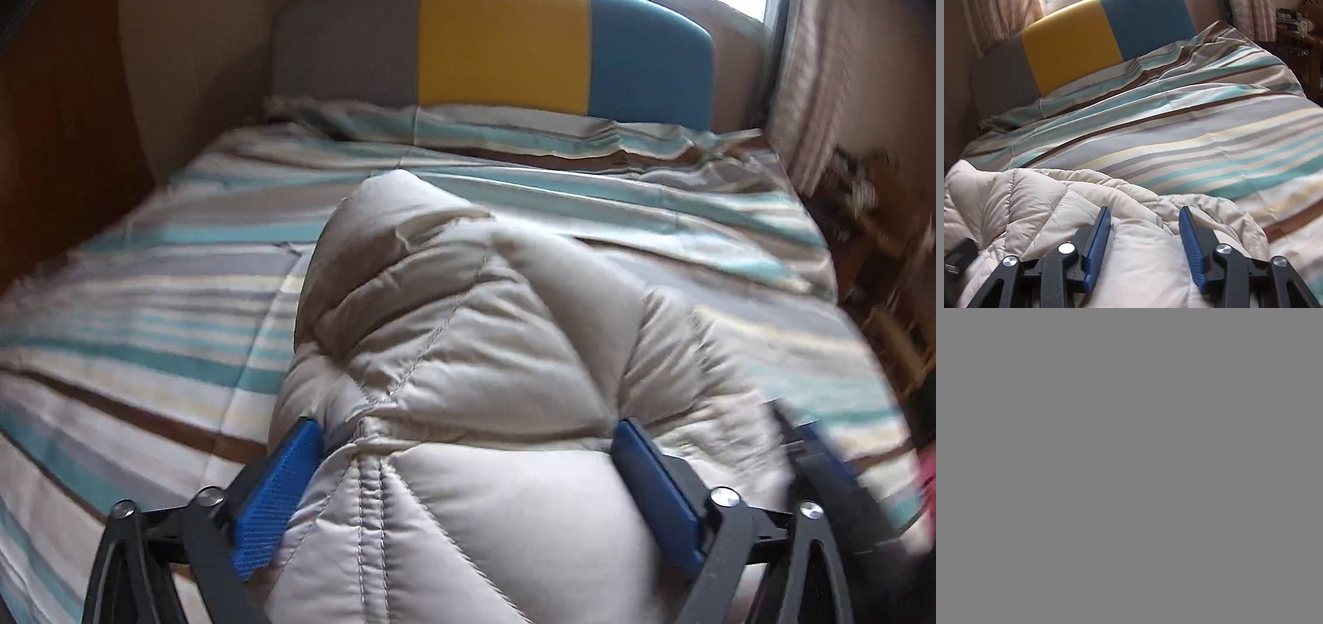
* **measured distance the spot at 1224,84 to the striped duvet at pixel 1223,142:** 30.7 cm
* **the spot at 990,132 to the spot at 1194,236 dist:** 87.9 cm
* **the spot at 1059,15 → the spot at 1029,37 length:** 16.0 cm
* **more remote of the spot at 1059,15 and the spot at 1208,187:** The spot at 1059,15
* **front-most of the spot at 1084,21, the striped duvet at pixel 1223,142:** The striped duvet at pixel 1223,142
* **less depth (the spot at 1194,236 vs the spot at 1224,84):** The spot at 1194,236
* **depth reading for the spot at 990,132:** 67.0 cm
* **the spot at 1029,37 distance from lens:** 65.6 cm
